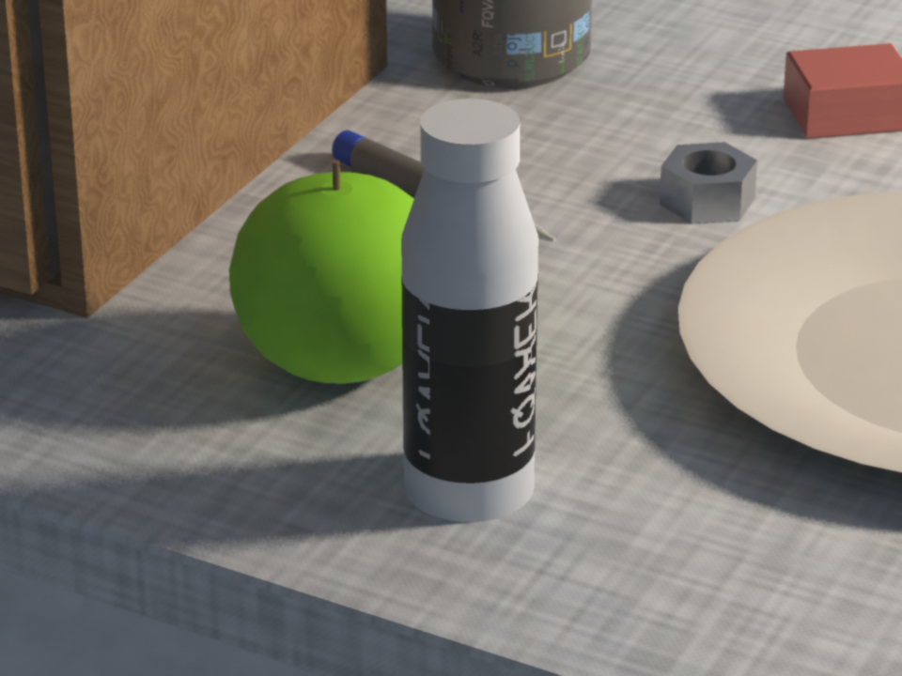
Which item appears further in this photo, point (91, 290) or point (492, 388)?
point (91, 290)

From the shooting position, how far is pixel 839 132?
3.764 feet

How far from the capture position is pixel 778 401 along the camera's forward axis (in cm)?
96.0

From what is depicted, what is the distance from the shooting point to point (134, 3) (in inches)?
39.68

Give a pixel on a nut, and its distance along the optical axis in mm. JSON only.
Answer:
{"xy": [707, 182], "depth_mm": 1081}

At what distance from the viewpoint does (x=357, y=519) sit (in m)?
0.924

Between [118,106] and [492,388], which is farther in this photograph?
[118,106]

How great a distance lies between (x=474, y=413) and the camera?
35.48 inches

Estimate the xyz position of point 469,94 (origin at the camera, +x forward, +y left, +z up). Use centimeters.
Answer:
(118.1, -0.7, 9.9)

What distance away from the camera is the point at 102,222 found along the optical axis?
3.360 ft

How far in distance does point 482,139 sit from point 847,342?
8.04 inches

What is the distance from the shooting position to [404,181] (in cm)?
110.2

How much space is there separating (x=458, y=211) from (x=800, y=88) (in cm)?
31.6

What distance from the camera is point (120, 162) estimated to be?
1.025 metres

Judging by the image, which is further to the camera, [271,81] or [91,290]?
[271,81]

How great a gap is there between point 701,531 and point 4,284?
272 mm

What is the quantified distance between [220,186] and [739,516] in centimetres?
27.3

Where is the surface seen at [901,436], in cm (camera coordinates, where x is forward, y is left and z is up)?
(95.4, -14.8, -3.2)
